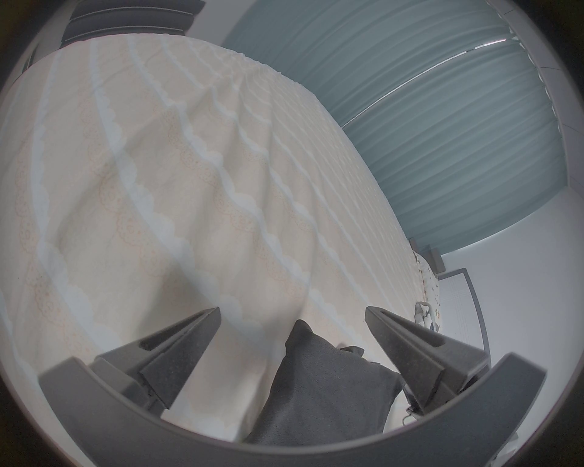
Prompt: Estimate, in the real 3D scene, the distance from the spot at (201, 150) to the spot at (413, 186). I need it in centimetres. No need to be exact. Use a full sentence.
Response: A string stretched from the spot at (201, 150) to the spot at (413, 186) would measure 161 cm.

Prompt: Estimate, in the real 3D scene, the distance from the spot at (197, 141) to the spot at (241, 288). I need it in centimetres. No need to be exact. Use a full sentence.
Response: A string stretched from the spot at (197, 141) to the spot at (241, 288) would measure 15 cm.

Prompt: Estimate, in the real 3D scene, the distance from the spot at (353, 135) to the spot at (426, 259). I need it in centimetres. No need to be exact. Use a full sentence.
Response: A string stretched from the spot at (353, 135) to the spot at (426, 259) would measure 146 cm.

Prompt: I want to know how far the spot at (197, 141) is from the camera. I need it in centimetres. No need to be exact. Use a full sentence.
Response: The distance from the camera to the spot at (197, 141) is 13 cm.

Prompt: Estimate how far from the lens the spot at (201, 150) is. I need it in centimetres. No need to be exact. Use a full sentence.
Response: The estimated depth of the spot at (201, 150) from the camera is 13 cm.

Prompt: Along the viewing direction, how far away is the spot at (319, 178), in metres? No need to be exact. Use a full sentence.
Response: The camera is separated from the spot at (319, 178) by 0.30 m.

